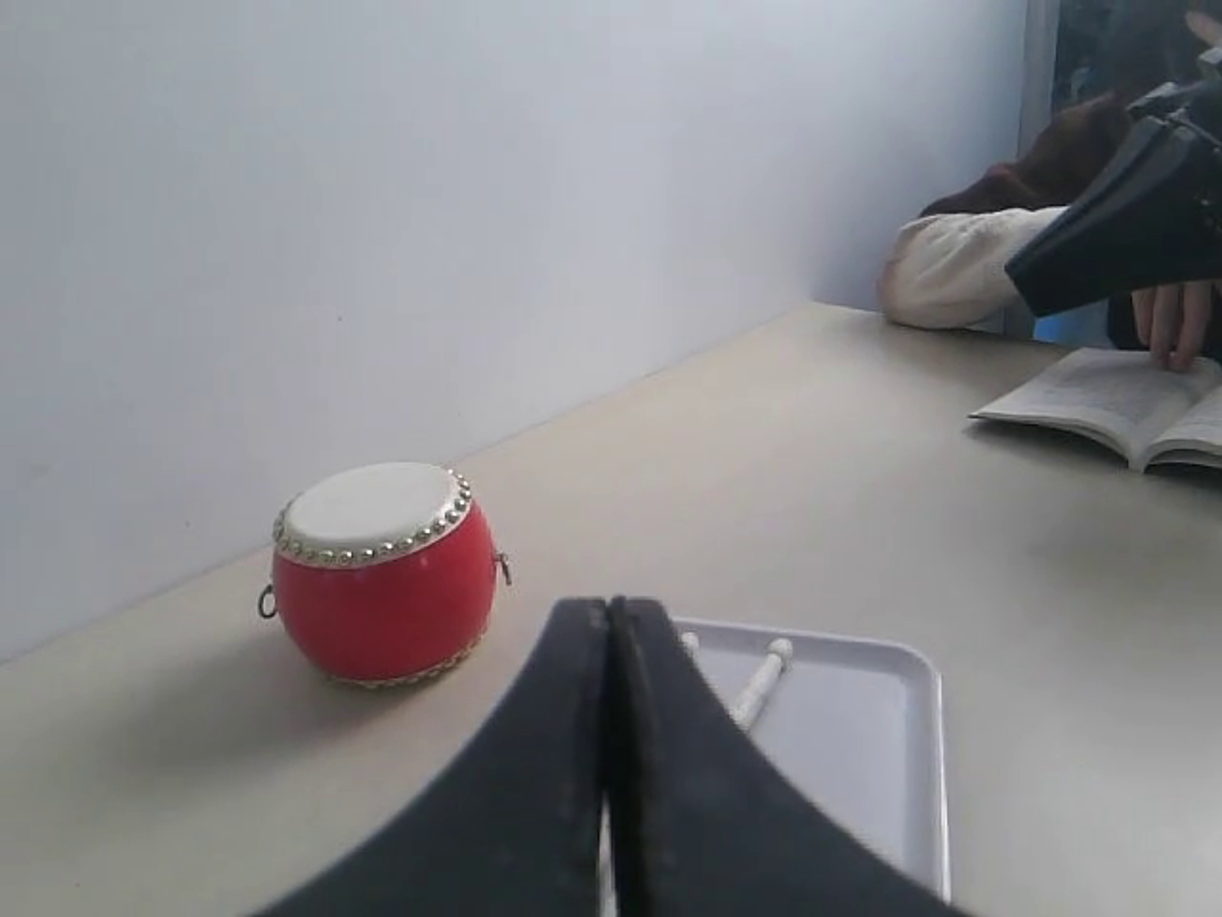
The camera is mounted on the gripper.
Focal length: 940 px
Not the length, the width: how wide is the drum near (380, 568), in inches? 5 inches
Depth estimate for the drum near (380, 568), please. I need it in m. 0.53 meters
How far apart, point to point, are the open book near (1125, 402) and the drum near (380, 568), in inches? 24 inches
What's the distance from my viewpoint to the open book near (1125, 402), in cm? 77 centimeters
